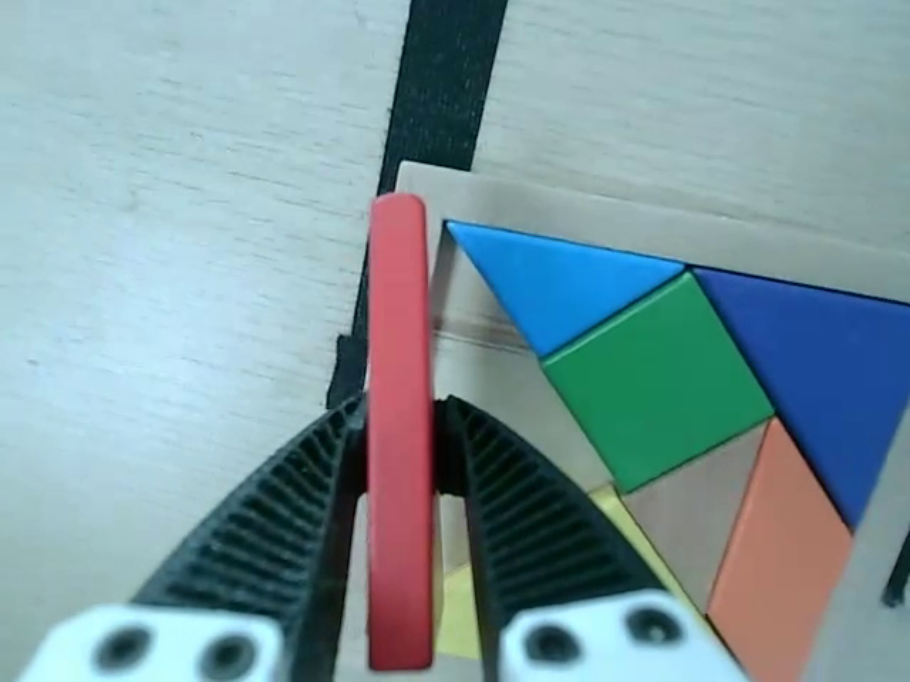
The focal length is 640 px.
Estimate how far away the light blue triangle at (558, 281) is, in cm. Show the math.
True size ≈ 2.4 cm
Edges: (545, 355), (566, 242)
Size in the image = sqrt((566 - 545)^2 + (355 - 242)^2) = 115 px
Distance from the camera = focal length * true size / size in the image = 640 * 2.4 / 115 = 13.4 cm
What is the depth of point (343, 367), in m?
0.151
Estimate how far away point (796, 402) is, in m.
0.134
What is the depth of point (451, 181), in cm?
13.6
